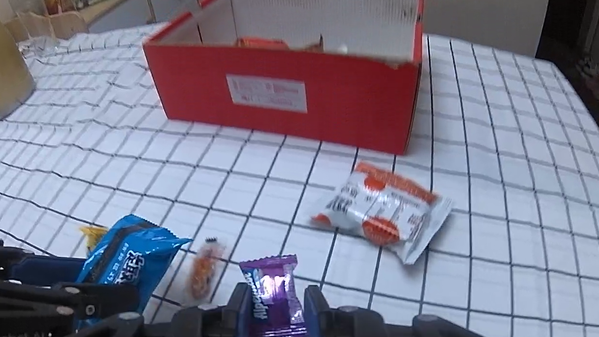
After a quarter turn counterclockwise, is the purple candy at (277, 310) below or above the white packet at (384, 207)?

below

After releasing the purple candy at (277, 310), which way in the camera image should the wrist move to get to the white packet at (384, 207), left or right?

right

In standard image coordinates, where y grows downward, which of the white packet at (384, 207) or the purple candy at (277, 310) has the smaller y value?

the white packet

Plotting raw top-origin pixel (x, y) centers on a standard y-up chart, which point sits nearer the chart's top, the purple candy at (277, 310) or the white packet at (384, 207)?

the purple candy

